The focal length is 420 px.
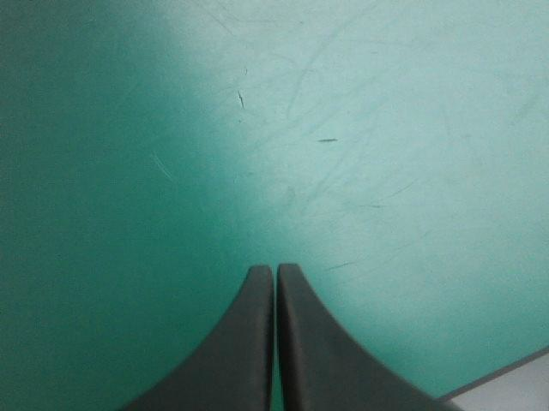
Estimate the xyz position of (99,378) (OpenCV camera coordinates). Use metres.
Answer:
(-0.079, 0.089, 0.196)

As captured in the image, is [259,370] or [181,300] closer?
[259,370]

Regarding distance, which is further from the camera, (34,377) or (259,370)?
(34,377)

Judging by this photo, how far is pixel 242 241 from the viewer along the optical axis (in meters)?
0.21

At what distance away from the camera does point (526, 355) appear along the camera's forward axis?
0.630ft

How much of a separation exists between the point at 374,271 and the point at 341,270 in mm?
15

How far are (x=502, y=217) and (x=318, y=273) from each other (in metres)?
0.09

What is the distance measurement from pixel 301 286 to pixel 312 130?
0.421 ft

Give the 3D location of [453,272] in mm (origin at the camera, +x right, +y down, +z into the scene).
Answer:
(85, 41, 200)

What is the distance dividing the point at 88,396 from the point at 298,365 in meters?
0.17

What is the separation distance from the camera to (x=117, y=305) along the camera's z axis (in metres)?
0.20

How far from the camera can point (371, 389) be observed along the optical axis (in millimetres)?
62

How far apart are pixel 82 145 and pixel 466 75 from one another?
0.652 feet

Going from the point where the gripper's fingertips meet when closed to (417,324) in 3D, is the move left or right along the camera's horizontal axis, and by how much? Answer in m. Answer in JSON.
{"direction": "right", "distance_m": 0.065}

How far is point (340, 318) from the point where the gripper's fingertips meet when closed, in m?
0.09

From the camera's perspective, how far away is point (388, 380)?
0.214 ft

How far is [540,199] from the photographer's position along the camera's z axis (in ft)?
0.68

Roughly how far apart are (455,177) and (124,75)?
17.7cm

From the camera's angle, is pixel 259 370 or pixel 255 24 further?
pixel 255 24

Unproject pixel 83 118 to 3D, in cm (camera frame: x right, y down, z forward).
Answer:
(-9.7, -3.4, 22.2)

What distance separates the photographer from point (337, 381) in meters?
0.07

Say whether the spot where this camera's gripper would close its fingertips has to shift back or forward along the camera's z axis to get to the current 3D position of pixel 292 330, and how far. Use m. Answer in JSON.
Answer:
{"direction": "back", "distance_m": 0.037}

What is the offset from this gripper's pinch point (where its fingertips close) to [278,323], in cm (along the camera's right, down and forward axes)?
(0.0, 0.2, -1.7)

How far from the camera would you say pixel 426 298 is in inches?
7.81

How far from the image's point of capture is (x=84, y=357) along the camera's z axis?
7.79 inches
